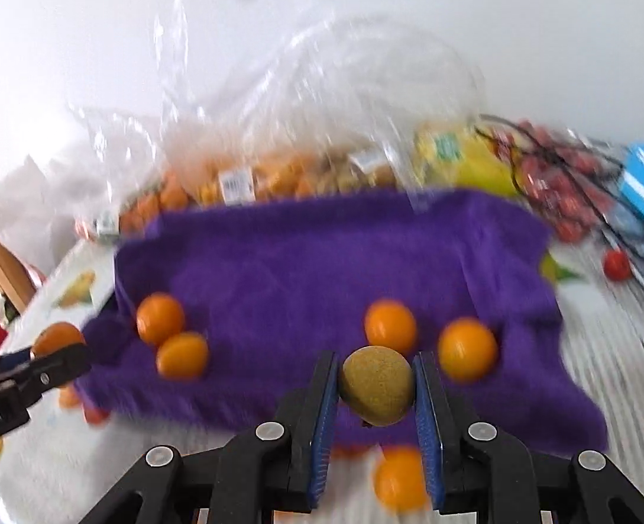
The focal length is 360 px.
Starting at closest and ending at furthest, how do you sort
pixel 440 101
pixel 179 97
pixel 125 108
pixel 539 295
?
1. pixel 539 295
2. pixel 179 97
3. pixel 440 101
4. pixel 125 108

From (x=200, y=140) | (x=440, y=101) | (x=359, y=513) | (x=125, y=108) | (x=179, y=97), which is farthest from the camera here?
(x=125, y=108)

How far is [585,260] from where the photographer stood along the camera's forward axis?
246 millimetres

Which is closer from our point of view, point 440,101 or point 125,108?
point 440,101

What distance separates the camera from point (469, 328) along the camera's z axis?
18.7cm

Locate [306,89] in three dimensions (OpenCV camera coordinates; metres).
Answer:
(-0.019, -0.156, 0.306)

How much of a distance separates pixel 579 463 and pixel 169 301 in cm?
27.8

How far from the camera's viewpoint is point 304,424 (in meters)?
0.079

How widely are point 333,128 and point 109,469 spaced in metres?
0.357

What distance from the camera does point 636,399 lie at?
5.76 inches

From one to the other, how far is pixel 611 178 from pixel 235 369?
15.72 inches

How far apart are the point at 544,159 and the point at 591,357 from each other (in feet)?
0.702

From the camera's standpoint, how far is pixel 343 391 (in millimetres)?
103

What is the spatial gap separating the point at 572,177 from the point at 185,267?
1.265ft

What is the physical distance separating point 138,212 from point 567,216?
1.571ft

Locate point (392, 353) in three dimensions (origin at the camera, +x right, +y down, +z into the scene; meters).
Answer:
(0.021, 0.028, 0.107)

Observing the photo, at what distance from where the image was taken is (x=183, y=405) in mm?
198

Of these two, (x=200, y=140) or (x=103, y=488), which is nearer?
(x=103, y=488)

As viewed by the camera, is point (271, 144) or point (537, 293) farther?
point (271, 144)

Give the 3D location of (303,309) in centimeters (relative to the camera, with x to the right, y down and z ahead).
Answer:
(-1.5, 3.6, 27.3)

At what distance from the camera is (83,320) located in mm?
329

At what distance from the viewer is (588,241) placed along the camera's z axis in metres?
0.254

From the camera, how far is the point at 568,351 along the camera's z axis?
7.52 inches
